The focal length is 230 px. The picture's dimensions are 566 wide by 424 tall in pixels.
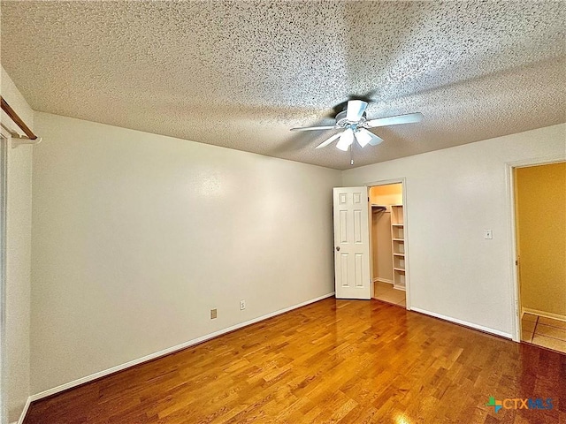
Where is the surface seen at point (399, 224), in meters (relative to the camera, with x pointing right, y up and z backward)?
(2.45, -0.27, -4.94)

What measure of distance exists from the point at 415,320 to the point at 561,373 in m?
1.34

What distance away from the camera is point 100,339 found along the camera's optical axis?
2146mm

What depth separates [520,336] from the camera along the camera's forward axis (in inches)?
104

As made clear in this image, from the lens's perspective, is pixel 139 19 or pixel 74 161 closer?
pixel 139 19

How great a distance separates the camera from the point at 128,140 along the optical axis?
236 cm

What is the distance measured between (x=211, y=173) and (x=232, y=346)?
6.73ft

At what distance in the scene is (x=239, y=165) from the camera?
317 cm

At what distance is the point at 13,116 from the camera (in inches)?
55.3

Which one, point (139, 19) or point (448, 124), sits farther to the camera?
point (448, 124)

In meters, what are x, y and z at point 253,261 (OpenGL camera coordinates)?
(-0.41, -0.69, -3.27)

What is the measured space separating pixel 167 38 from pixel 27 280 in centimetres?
208

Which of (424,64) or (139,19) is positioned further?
(424,64)

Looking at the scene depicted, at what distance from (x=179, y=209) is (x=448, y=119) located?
2.95 metres

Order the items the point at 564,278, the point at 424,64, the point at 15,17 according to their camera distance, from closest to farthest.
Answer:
the point at 15,17 → the point at 424,64 → the point at 564,278

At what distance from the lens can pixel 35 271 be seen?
188cm

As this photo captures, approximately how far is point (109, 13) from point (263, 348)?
2923 mm

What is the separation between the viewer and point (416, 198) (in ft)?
11.6

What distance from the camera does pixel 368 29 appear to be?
1.16 meters

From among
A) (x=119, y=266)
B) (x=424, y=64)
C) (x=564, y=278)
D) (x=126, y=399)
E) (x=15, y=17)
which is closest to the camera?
(x=15, y=17)

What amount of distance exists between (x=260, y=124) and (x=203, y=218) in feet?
4.26

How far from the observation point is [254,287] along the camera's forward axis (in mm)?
3266

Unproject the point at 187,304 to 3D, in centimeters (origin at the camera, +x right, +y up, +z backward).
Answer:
(-109, -106, -268)
